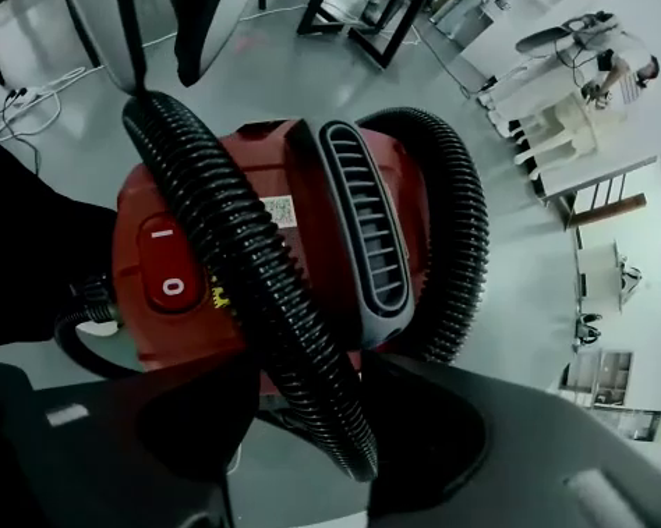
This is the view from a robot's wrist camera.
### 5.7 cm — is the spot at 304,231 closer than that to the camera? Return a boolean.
False

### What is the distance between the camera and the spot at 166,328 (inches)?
Maybe 4.1 in.

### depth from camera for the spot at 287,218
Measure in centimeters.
12.5 cm, roughly.

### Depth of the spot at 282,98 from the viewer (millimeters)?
About 626 mm.

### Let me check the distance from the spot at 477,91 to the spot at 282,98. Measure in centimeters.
~210.0 cm

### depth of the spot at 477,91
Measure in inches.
It's 57.7 in away.

